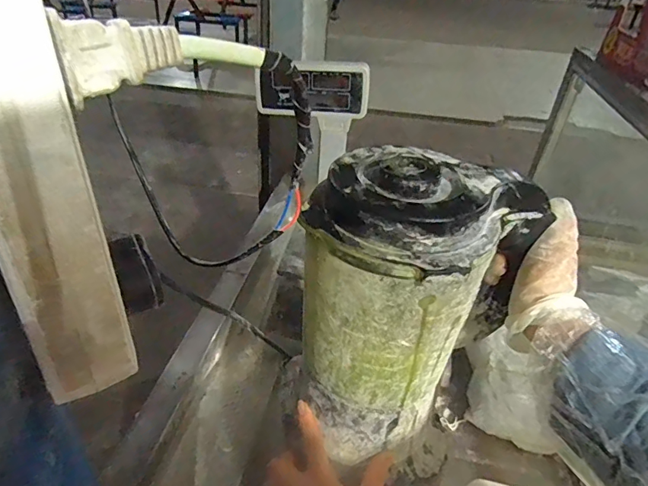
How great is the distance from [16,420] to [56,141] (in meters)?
0.093

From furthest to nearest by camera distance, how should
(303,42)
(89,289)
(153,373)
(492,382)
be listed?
(303,42), (492,382), (153,373), (89,289)

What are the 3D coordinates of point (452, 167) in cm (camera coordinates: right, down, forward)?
(10.0, -6.0, 36.3)

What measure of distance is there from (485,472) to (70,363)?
65.7 cm

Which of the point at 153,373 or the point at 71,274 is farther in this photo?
the point at 153,373

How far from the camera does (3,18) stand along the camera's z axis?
10.8cm

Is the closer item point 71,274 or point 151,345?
point 71,274

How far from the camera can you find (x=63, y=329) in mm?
144

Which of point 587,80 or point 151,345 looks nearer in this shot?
point 151,345

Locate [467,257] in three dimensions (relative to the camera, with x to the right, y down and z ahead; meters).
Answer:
(0.096, 0.010, 0.310)

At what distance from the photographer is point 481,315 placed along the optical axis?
44.4cm

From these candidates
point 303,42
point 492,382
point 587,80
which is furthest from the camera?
point 303,42

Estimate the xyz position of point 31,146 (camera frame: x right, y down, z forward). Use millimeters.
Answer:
(-81, -27, 120)

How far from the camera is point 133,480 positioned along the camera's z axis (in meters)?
0.552

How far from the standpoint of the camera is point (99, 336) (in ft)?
0.501

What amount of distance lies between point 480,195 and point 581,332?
0.127 meters

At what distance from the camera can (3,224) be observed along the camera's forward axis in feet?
0.405

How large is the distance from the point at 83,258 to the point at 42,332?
0.091 ft

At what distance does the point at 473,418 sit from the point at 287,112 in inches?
25.73

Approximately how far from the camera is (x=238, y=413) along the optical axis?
0.702 m

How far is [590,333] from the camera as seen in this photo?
0.342 meters

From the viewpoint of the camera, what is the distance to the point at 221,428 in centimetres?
67.5

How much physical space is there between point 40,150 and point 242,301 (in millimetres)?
783
